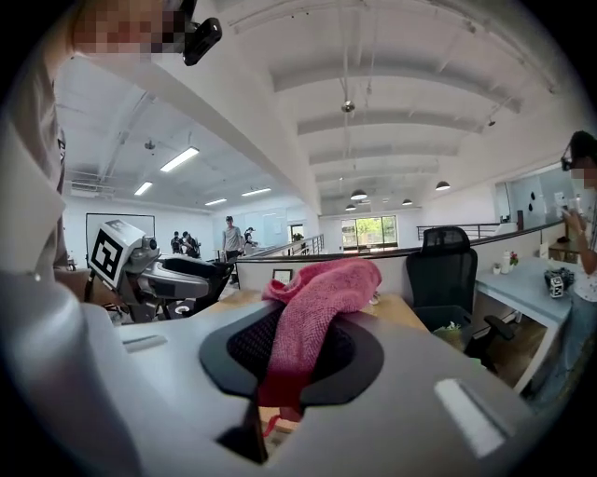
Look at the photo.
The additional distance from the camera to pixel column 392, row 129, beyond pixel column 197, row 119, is 1.96 metres.
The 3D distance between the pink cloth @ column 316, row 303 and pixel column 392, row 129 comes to 4.59 metres.
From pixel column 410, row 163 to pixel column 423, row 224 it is 3.05 metres.
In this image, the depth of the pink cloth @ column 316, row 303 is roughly 0.08 metres.
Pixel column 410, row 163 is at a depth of 4.17 metres.
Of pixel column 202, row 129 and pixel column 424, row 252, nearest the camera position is pixel column 424, row 252.
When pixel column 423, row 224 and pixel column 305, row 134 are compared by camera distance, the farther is pixel column 423, row 224.
